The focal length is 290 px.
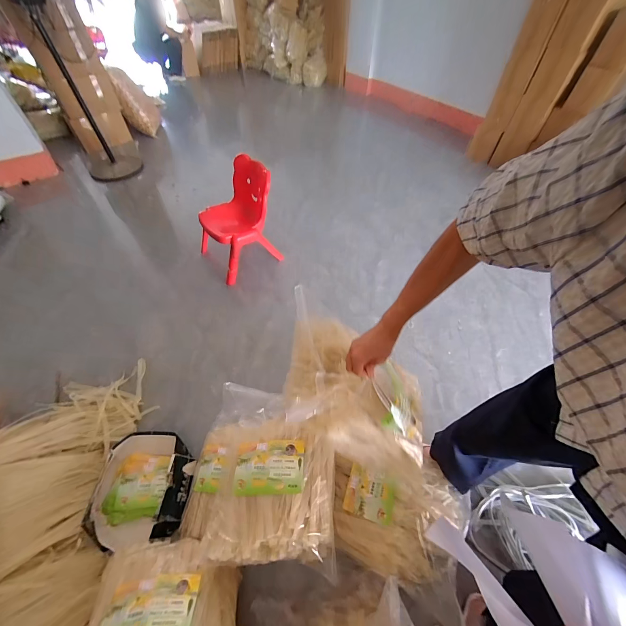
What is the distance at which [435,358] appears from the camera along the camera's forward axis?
1328 mm

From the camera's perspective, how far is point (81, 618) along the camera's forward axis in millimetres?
736

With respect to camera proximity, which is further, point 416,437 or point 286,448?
point 286,448

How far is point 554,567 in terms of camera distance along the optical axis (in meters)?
0.352

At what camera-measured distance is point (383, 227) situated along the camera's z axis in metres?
2.021

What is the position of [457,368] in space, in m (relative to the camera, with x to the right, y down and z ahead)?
(0.655, 0.251, 1.295)

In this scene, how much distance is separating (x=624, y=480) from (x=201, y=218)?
165.5 centimetres

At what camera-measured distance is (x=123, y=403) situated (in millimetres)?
1126

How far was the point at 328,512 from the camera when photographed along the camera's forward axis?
788 mm

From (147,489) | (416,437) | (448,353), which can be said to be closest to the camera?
(416,437)

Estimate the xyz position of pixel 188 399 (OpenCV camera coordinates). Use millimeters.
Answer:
(-508, 352, 1168)

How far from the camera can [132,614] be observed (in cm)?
64.1

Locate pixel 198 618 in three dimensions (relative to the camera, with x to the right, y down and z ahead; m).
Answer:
(-0.261, 0.697, 0.652)

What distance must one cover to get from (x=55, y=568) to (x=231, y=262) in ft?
4.037

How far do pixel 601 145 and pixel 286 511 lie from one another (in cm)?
87.1

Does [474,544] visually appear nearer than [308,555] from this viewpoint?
No

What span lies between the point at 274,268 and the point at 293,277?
122 millimetres

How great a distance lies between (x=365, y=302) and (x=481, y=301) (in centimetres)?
60.2

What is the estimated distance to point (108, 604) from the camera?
66.1cm

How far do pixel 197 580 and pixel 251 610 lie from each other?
0.187 meters

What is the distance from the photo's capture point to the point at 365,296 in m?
1.504

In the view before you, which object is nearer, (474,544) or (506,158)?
(474,544)

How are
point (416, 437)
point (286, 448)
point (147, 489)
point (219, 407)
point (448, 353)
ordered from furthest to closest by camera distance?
point (448, 353) > point (219, 407) > point (147, 489) > point (286, 448) > point (416, 437)
